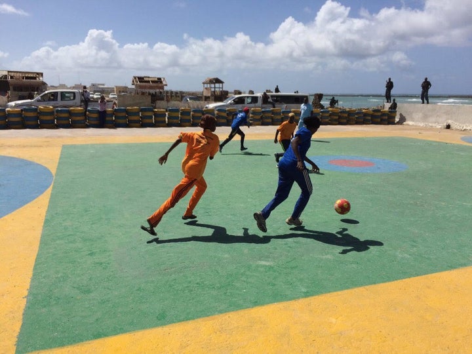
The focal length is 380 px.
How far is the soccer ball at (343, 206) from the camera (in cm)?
617.6
